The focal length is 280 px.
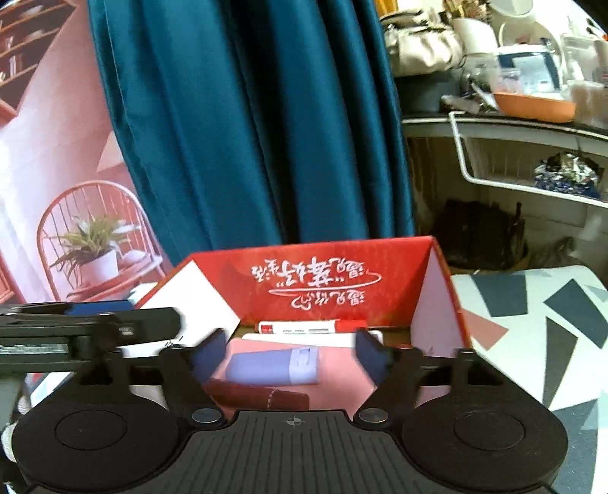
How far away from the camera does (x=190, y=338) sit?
0.307 meters

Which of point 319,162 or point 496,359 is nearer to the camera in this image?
point 496,359

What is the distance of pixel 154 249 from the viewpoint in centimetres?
90.4

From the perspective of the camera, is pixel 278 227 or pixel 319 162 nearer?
pixel 319 162

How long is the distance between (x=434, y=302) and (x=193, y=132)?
0.387 meters

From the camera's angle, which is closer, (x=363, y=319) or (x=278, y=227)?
(x=363, y=319)

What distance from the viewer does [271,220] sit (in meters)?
0.462

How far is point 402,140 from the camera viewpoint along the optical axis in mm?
406

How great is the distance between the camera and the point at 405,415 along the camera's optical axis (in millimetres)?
54

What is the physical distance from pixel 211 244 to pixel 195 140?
0.659ft

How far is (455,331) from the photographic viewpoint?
0.161m

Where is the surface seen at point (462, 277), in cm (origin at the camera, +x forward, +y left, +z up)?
(39.6, -27.4, -1.8)

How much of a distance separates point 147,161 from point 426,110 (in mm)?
528

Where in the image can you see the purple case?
(272, 366)

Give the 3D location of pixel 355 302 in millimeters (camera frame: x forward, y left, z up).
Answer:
(319, -74, -42)

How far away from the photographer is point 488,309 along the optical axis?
31.6 cm

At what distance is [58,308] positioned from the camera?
0.156 meters

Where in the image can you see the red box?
(436,304)

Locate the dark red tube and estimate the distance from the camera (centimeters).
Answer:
(258, 395), 20.3 centimeters

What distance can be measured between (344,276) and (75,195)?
0.859m
